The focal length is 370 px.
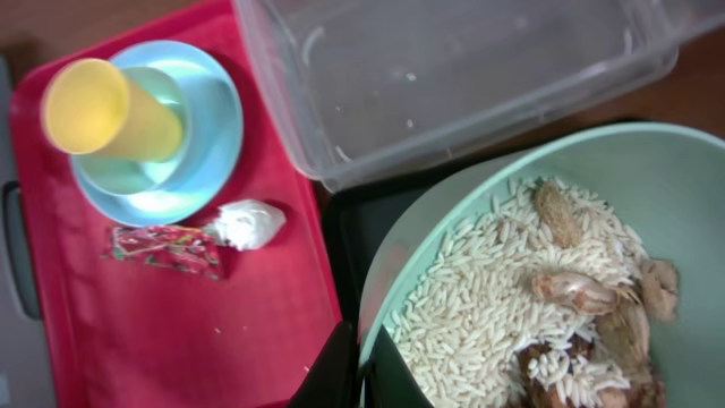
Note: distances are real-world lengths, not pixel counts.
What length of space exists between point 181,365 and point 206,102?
257 mm

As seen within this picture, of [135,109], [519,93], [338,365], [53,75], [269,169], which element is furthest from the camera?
[53,75]

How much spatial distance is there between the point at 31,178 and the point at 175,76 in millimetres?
193

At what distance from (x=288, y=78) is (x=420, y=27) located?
134 mm

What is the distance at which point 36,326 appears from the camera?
1.174ft

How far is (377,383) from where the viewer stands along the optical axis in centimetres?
6.3

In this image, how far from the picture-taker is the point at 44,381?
35.0cm

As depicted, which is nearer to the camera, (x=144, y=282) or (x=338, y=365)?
(x=338, y=365)

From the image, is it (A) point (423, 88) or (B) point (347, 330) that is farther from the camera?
(A) point (423, 88)

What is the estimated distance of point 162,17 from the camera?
395 mm

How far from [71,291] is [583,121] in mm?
519

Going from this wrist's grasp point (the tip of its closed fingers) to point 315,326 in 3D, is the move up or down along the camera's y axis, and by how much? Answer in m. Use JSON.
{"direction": "down", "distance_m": 0.078}

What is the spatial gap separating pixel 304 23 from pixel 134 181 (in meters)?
0.223

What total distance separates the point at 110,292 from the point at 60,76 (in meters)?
0.207

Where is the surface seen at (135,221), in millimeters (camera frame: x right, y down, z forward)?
(-218, 18, 355)

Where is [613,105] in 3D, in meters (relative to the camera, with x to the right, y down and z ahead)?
(0.218, -0.083, 0.313)

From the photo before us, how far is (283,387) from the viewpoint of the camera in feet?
1.094

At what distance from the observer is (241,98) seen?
367 millimetres

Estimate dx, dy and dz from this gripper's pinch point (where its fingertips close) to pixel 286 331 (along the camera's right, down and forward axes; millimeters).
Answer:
(-67, 83, 242)

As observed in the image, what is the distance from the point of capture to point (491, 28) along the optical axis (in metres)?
0.334

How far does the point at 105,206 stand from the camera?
0.359 m

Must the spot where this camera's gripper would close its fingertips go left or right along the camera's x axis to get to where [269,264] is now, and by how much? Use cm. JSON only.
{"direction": "left", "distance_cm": 8.5}

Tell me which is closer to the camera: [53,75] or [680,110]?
[680,110]

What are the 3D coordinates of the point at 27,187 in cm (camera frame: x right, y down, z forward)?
(-35.2, -1.6, 38.7)

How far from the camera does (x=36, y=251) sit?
0.374 m

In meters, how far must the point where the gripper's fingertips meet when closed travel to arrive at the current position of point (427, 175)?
0.251

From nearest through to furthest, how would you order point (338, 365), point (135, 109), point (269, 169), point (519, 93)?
point (338, 365) < point (135, 109) < point (519, 93) < point (269, 169)
